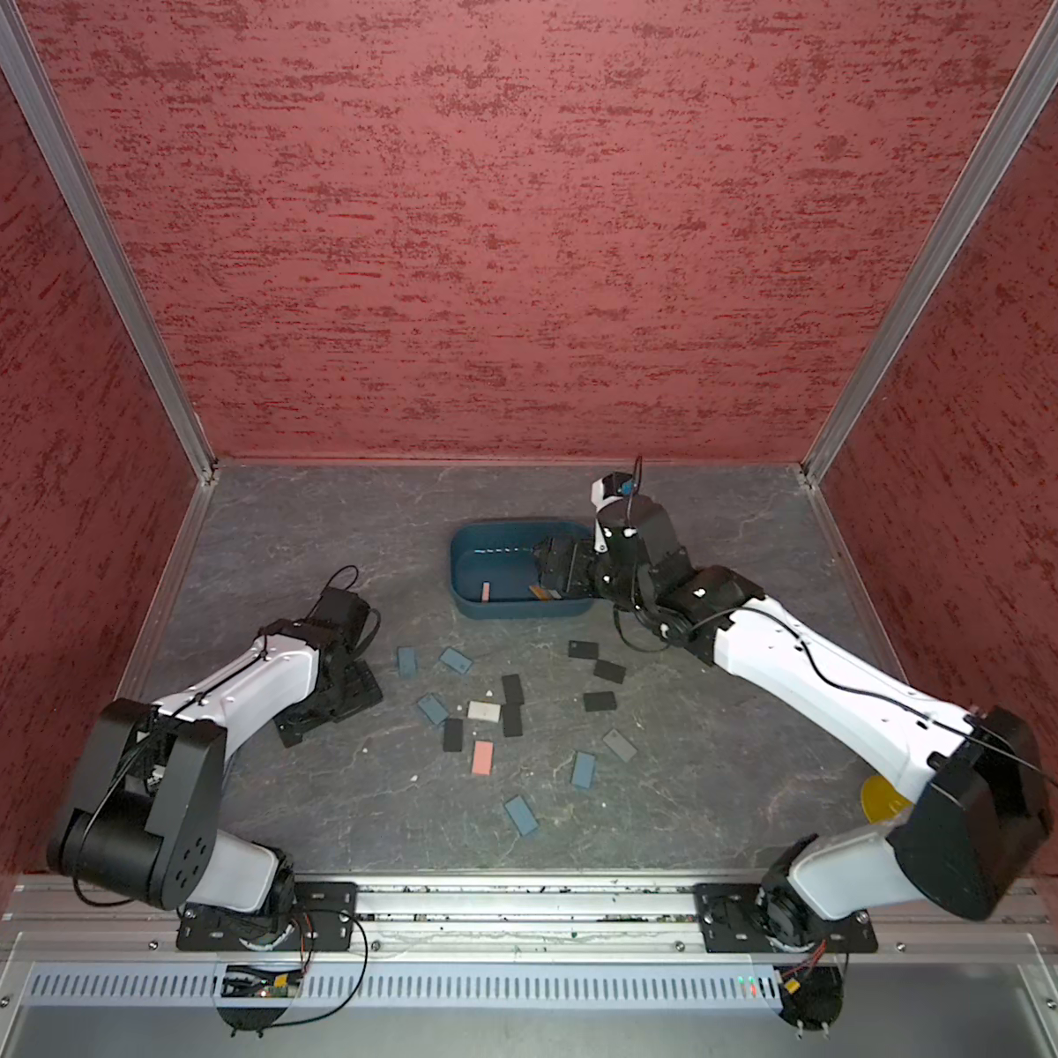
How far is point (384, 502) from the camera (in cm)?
118.4
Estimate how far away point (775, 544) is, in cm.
111.8
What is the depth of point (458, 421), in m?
1.184
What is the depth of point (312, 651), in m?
0.636
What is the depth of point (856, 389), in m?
1.098
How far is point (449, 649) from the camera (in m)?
0.975
